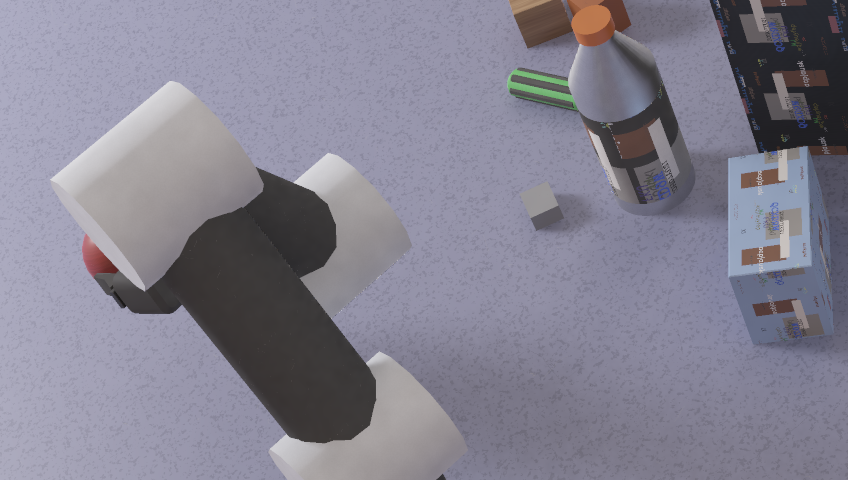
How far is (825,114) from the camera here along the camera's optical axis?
1537mm

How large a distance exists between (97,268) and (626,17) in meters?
0.509

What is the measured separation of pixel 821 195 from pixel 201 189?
1.728ft

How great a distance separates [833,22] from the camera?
4.777 feet

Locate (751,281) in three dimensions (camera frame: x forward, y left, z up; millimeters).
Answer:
(1426, -233, -29)

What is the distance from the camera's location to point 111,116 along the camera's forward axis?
6.245 feet

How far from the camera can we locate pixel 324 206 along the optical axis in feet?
4.457

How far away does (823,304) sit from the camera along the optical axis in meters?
1.439

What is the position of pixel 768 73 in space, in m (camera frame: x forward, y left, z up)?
(1.519, -0.260, 0.126)

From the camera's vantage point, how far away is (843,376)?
56.68 inches

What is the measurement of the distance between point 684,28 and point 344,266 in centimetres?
49.2

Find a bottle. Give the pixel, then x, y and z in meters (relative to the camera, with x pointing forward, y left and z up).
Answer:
(628, 117), at (1.514, -0.154, 0.092)

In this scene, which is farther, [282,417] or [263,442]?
[263,442]

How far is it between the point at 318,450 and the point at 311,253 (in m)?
0.139

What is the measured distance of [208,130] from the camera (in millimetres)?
1212

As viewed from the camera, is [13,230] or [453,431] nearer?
[453,431]

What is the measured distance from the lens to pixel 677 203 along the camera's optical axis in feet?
5.227

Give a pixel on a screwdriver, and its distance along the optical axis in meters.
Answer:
(541, 88), 1.699 meters

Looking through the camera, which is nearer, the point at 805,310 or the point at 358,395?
the point at 358,395
